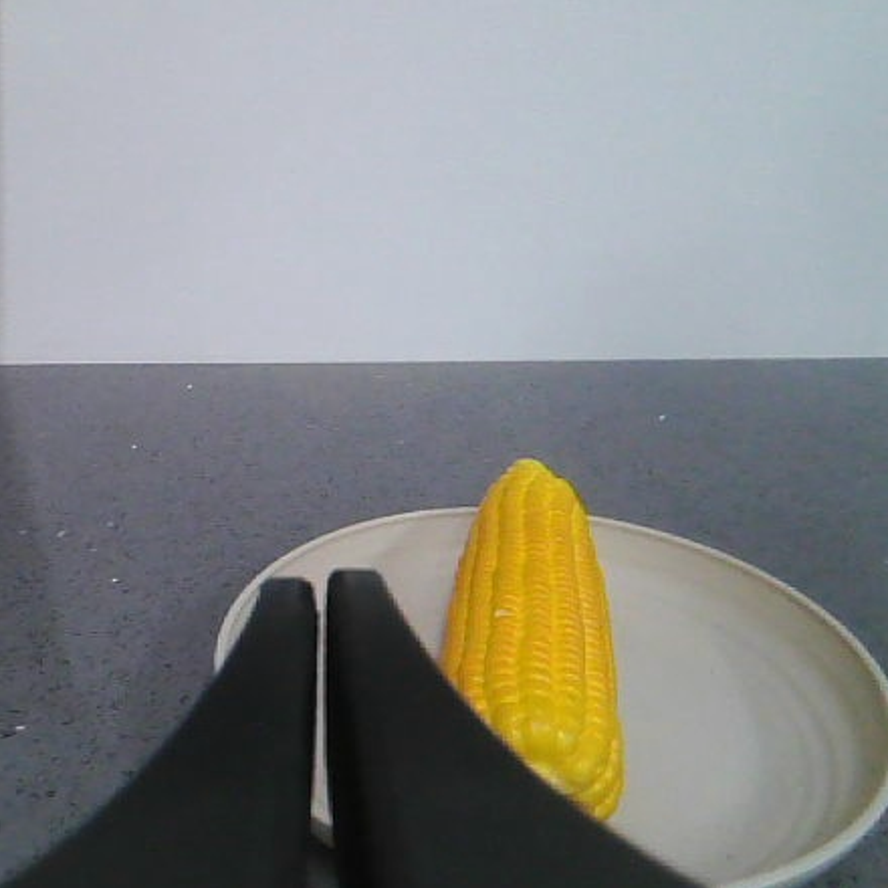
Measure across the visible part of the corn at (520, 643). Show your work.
Physical span ≈ 4.7 cm
Edge pixels: (443, 652), (609, 634)
Span in pixels = √((609 − 443)² + (652 − 634)²) = 167 px
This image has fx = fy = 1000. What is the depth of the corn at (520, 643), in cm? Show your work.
Depth = focal length × physical span ÷ span in pixels = 1000 × 4.7 ÷ 167 = 28.1 cm
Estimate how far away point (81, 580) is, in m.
0.405
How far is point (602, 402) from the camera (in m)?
0.599
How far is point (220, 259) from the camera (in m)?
0.674
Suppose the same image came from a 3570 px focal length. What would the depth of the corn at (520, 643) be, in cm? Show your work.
Depth = focal length × physical span ÷ span in pixels = 3570 × 4.7 ÷ 167 = 100.5 cm
